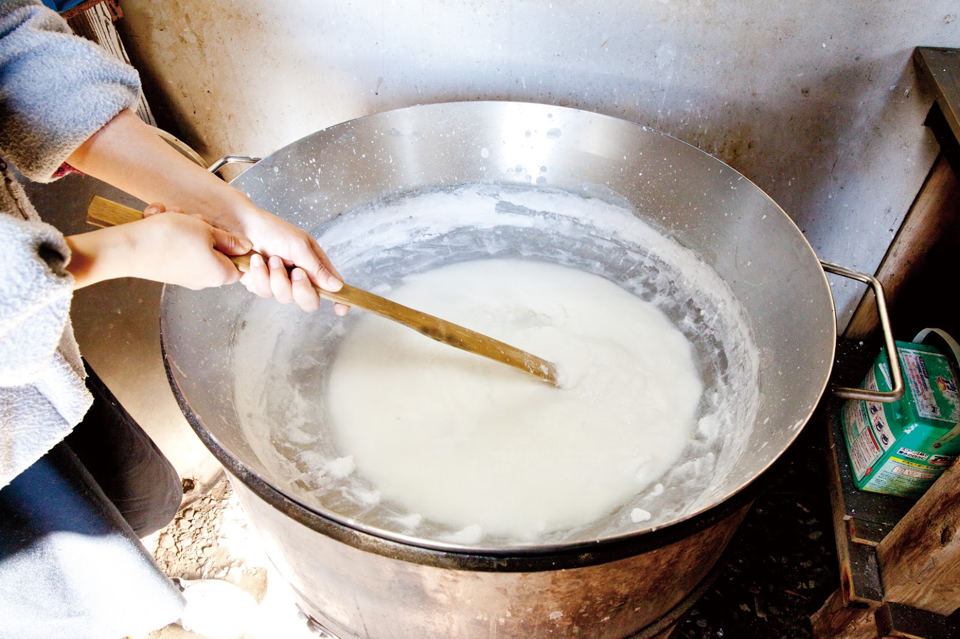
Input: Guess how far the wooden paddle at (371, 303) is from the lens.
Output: 854 mm.
